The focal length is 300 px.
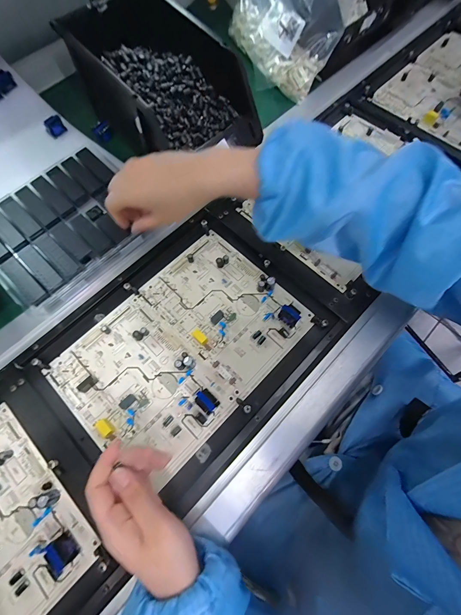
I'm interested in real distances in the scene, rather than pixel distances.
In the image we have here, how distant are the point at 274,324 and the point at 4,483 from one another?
351 millimetres

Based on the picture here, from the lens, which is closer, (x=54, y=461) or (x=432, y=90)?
(x=54, y=461)

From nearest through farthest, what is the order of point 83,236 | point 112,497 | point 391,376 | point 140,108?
point 112,497
point 140,108
point 83,236
point 391,376

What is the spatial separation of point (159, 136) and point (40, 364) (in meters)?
0.315

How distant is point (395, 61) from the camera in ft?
1.902

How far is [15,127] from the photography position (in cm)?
43.5

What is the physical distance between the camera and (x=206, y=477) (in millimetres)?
319

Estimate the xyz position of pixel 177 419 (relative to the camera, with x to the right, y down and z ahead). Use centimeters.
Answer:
(-6.1, 12.9, 34.0)

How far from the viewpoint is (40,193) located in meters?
0.402

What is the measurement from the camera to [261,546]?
16.75 inches

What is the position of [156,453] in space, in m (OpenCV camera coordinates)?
(-0.069, 0.136, 0.276)

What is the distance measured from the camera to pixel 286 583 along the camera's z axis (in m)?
0.395

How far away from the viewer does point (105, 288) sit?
393 mm

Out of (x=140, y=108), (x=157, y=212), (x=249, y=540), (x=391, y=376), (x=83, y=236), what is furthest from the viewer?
(x=391, y=376)

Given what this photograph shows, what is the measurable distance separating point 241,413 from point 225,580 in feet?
0.465

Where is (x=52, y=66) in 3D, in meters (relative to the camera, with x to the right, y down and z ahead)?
(-0.293, -0.396, 0.487)

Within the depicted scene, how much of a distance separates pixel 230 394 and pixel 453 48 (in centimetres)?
78.0

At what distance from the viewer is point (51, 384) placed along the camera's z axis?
0.356 metres

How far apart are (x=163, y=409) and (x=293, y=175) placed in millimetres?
284

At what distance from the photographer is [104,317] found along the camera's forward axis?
0.388 metres

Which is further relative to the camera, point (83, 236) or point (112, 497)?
point (83, 236)

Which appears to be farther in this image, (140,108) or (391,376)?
(391,376)

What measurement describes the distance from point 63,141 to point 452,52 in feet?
2.412
